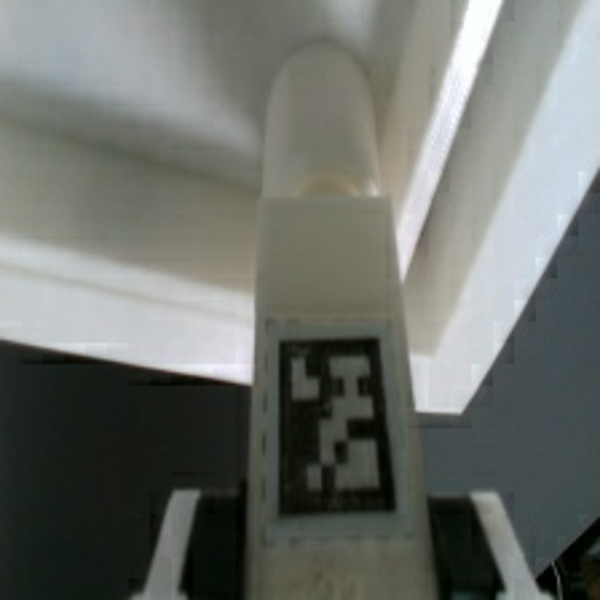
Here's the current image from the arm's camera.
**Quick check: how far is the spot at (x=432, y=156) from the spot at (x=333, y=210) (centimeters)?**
The distance is about 3.2 centimeters.

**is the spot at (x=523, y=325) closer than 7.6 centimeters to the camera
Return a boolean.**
False

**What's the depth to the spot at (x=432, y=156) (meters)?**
Around 0.101 meters.

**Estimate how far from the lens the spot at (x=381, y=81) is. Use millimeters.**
121 millimeters, roughly.

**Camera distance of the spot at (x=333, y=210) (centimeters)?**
Roughly 8.4 centimeters.

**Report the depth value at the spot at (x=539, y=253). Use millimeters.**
It's 114 millimeters away.

